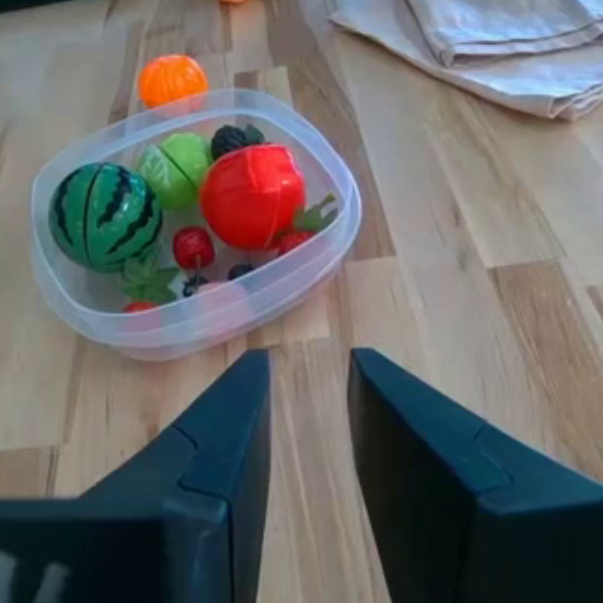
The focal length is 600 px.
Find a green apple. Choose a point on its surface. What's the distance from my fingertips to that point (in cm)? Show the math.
Where the fingertips would meet: pixel (320, 375), depth ≈ 10.9 cm
Green apple: pixel (177, 160), depth ≈ 32.8 cm
Ahead = object depth - fingertip depth = 32.8 - 10.9 = 21.9 cm
Right of the fingertips ≈ -5.7 cm
Down from the fingertips ≈ -8.0 cm
Total distance = √(ahead² + right² + down²) = √(21.9² + (-5.7)² + (-8.0)²) = 24.0 cm
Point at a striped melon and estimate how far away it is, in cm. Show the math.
Pixel: (106, 210)
Edges: (66, 254), (141, 179)
Apparent span = √((141 - 66)² + (254 - 179)²) = 106 px
Physical span ≈ 5.4 cm
Depth = focal length × physical span / apparent span = 600 × 5.4 / 106 = 30.6 cm
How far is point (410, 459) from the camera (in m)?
0.073
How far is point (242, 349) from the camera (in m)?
0.303
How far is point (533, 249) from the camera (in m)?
0.321
